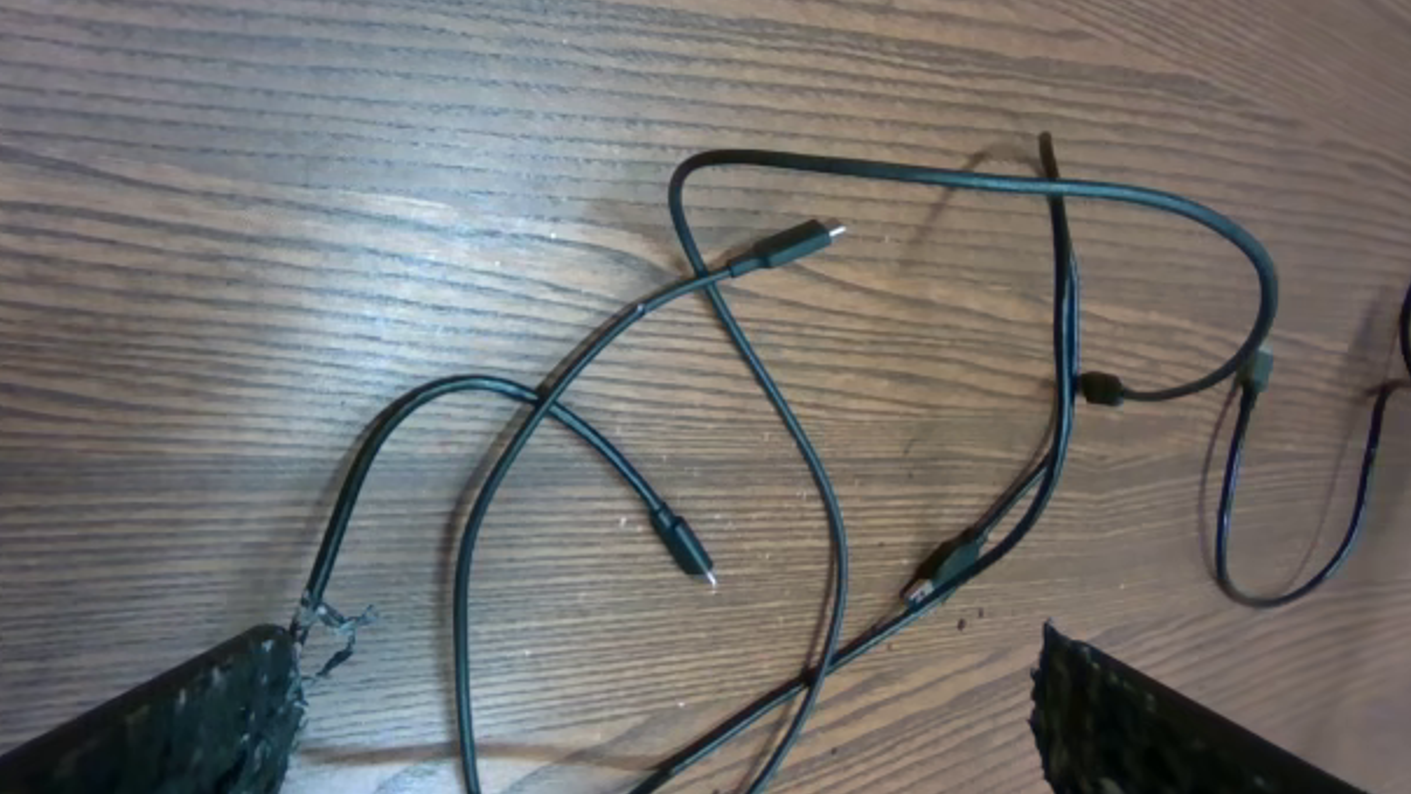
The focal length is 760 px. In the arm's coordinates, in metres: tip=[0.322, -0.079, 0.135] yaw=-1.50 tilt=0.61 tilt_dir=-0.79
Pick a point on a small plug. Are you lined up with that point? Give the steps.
Small plug: at (678, 538)
Spot straight below the gripper: (441, 481)
Error right in the image ≈ 0.077 m
Error up in the image ≈ -0.025 m
Image right, in the arm's axes = (cos(yaw), sin(yaw)) = (cos(-1.50), sin(-1.50)) = (0.071, -0.997)
Image up, in the arm's axes = (-sin(yaw), cos(yaw)) = (0.997, 0.071)
Move = error right × image right + error up × image up = 0.077 × (0.071, -0.997) + (-0.025) × (0.997, 0.071) = (-0.019, -0.079) m
New position = tip + move = (0.322, -0.079) + (-0.019, -0.079) = (0.303, -0.158) m
Distance to move = √((-0.019)² + (-0.079)²) = 0.081 m
Lined up (within 0.02 m)? 0.081 ≥ 0.02, so no
